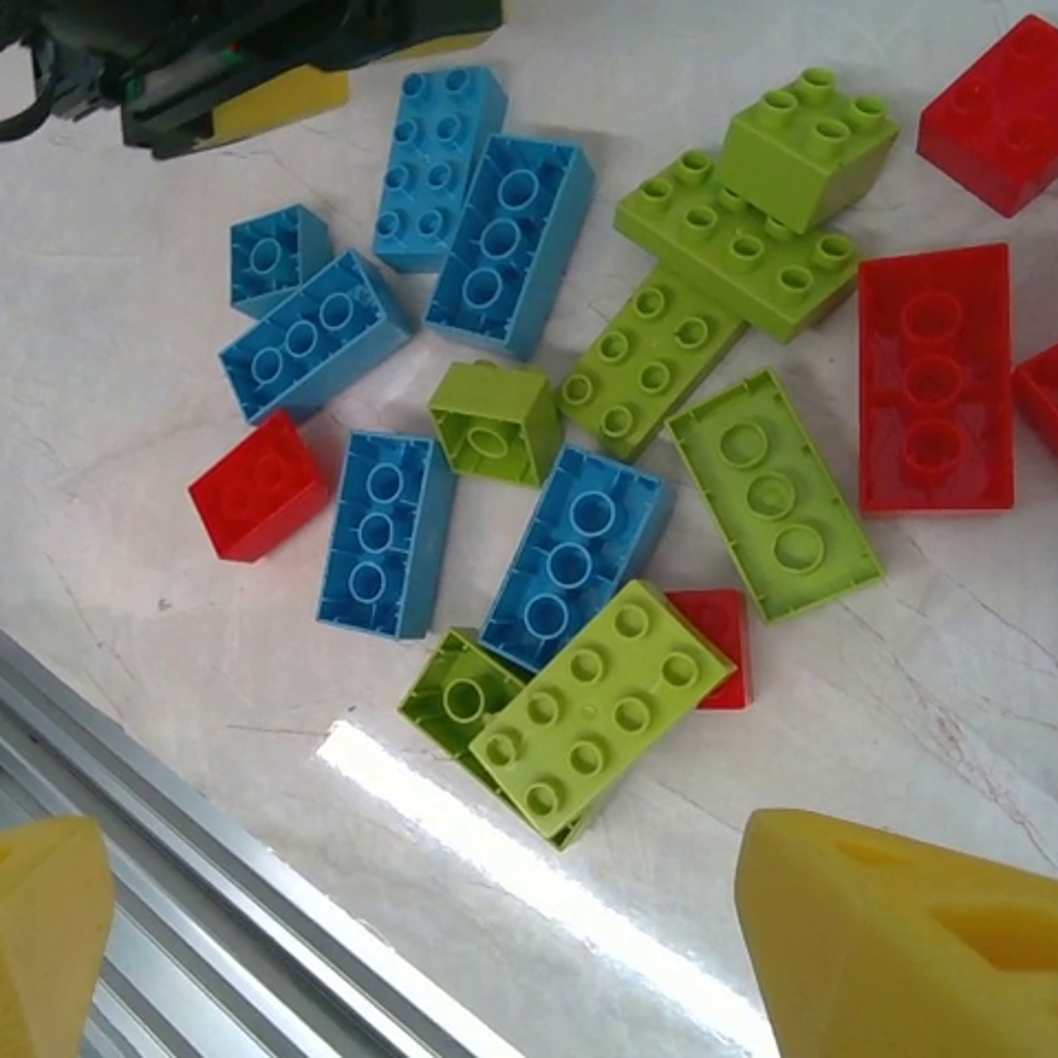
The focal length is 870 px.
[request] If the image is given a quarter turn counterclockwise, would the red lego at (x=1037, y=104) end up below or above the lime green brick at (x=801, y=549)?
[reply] above
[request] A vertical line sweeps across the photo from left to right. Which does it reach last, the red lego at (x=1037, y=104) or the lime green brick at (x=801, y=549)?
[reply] the red lego
